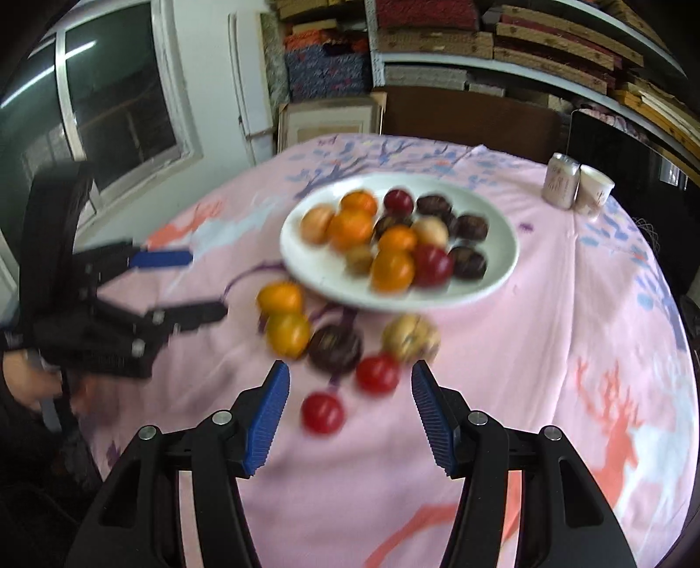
How wide is the dark fruit @ 335,348, for grasping purposes, in inches? Just the number.
=> 1.6
Which sits further from the lens, the dark fruit @ 335,348 or the white plate?
=> white plate
From where this photo was taken, how far away is the tan fruit @ 410,339, in inches? Just the number.
=> 6.9
